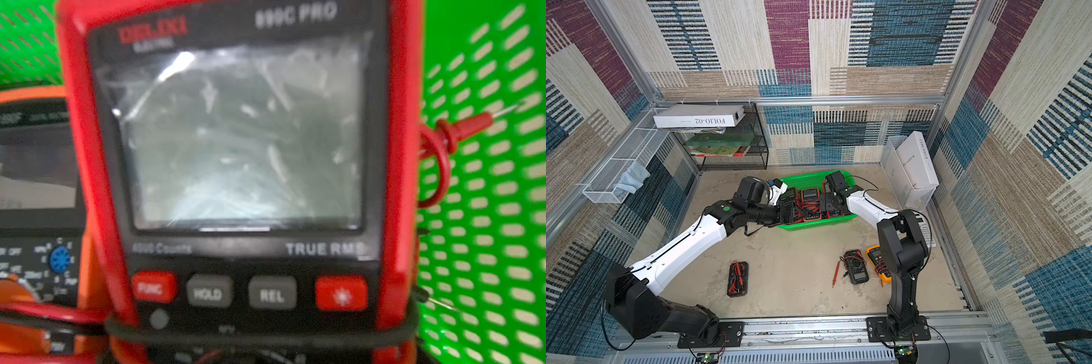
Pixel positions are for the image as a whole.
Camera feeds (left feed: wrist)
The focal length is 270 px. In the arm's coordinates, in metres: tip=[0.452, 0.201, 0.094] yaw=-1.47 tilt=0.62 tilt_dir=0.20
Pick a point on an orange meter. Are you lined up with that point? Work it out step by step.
Orange meter: pixel (11, 203)
Where the gripper would land if lowered vertically: (270, 359)
Error right in the image ≈ -0.102 m
Error up in the image ≈ 0.053 m
Image right, in the arm's axes = (cos(yaw), sin(yaw)) = (cos(-1.47), sin(-1.47)) = (0.101, -0.995)
Image up, in the arm's axes = (-sin(yaw), cos(yaw)) = (0.995, 0.101)
Move = error right * image right + error up * image up = -0.102 * (0.101, -0.995) + 0.053 * (0.995, 0.101) = (0.042, 0.107) m
New position = tip + move = (0.452, 0.201) + (0.042, 0.107) = (0.494, 0.308) m
Length of the move = sqrt(0.042^2 + 0.107^2) = 0.115 m
Lined up (within 0.02 m)? 0.115 >= 0.02, so no
